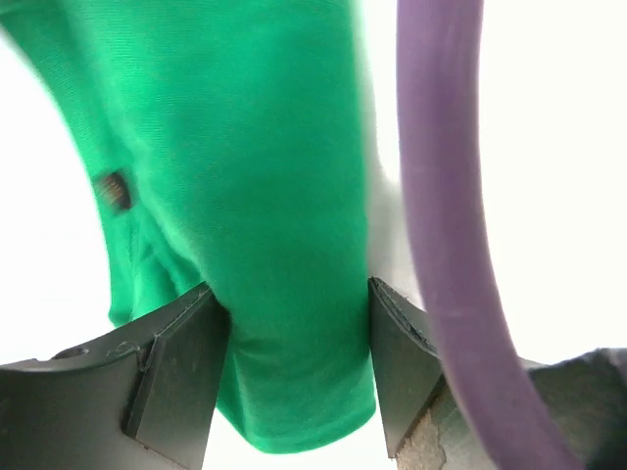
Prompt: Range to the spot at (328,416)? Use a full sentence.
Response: The camera's distance to the spot at (328,416) comes out to 5.8 inches.

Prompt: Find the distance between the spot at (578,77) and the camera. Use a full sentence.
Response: The picture puts the spot at (578,77) at a depth of 4.5 inches.

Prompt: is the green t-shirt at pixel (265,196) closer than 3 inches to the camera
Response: no

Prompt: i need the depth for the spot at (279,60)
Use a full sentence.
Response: Relative to the camera, the spot at (279,60) sits at a depth of 4.2 inches.

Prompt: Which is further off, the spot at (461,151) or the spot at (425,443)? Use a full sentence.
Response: Comparing the spot at (425,443) and the spot at (461,151), the more distant object is the spot at (461,151).

